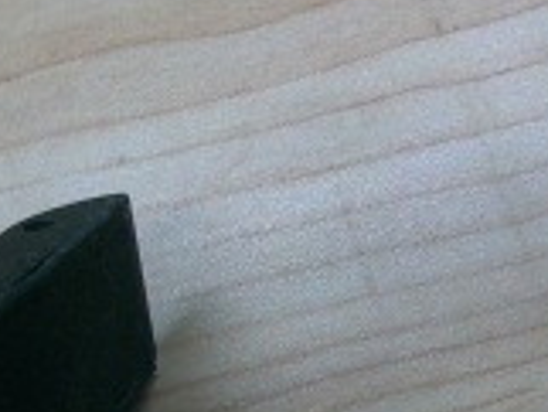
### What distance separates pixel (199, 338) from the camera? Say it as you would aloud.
eleven centimetres

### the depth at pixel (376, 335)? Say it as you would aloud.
eleven centimetres

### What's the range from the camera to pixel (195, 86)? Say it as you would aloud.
thirteen centimetres

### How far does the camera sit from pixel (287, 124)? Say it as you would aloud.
twelve centimetres

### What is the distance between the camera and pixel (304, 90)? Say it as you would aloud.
twelve centimetres

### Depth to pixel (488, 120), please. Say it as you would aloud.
twelve centimetres

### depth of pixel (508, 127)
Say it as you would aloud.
twelve centimetres

